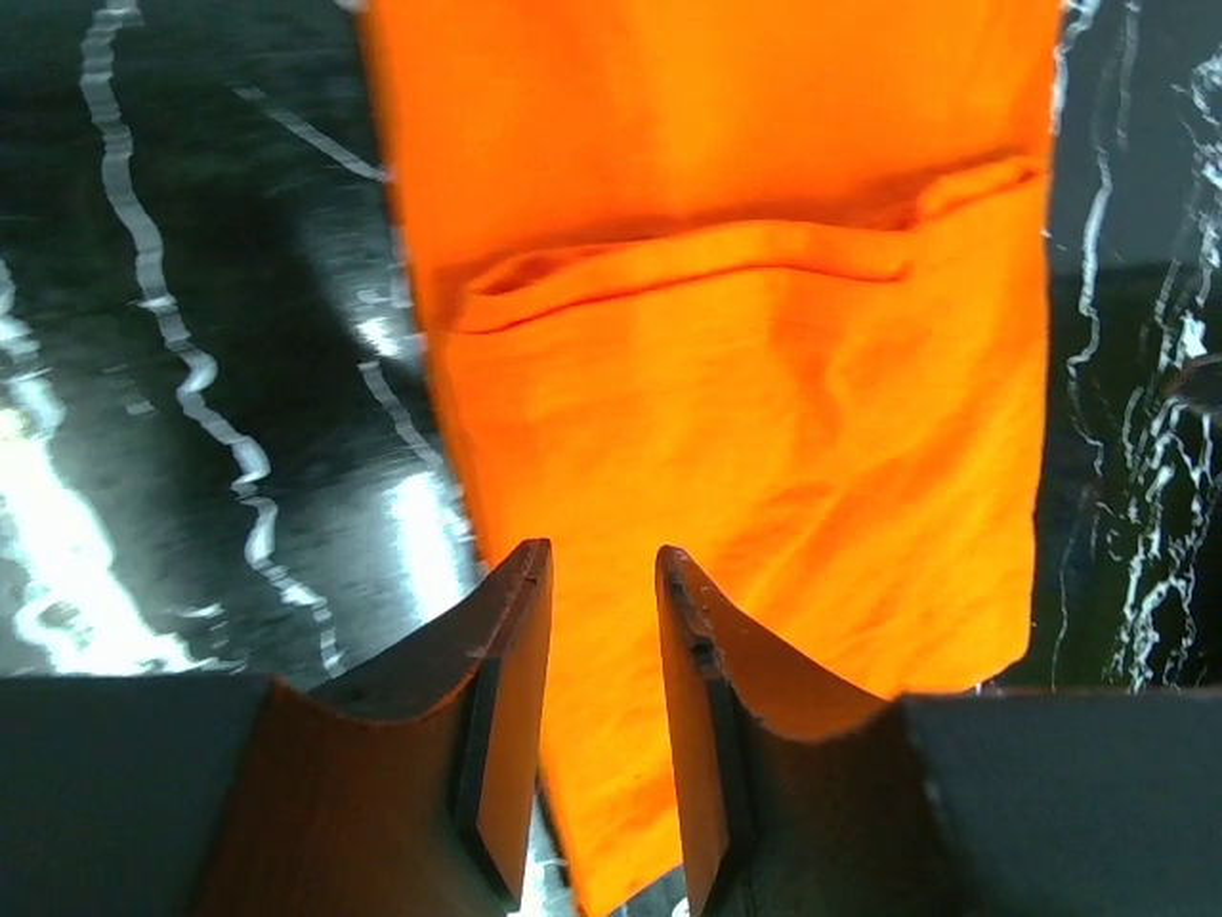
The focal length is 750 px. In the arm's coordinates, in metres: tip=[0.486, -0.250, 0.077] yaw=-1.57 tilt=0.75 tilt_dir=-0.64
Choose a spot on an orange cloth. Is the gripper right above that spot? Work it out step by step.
Orange cloth: at (728, 243)
Where the gripper would land: (513, 493)
Error right in the picture ~ 0.053 m
Error up in the picture ~ 0.062 m
Picture right, in the arm's axes = (cos(yaw), sin(yaw)) = (cos(-1.57), sin(-1.57)) = (0.001, -1.000)
Picture up, in the arm's axes = (-sin(yaw), cos(yaw)) = (1.000, 0.001)
Move = error right * picture right + error up * picture up = 0.053 * (0.001, -1.000) + 0.062 * (1.000, 0.001) = (0.062, -0.053) m
Target = tip + move = (0.486, -0.250) + (0.062, -0.053) = (0.548, -0.303) m
Length of the move = sqrt(0.062**2 + (-0.053)**2) = 0.082 m
Lined up (within 0.02 m)? 0.082 >= 0.02, so no
